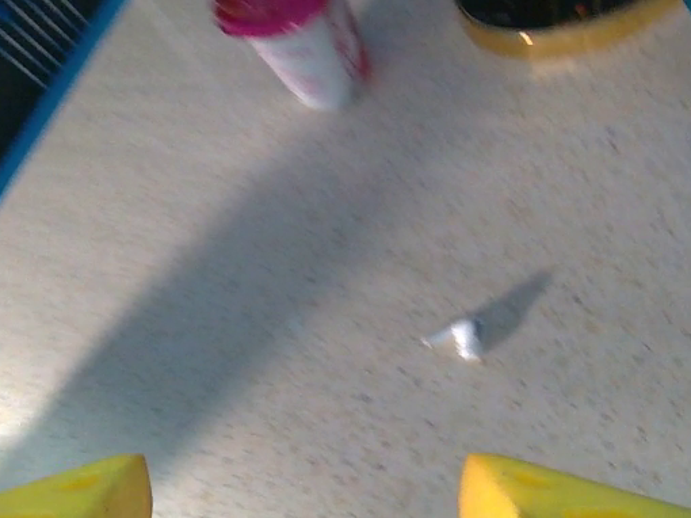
1. The gripper tips — how far from the pink-lidded cup?
12.3 inches
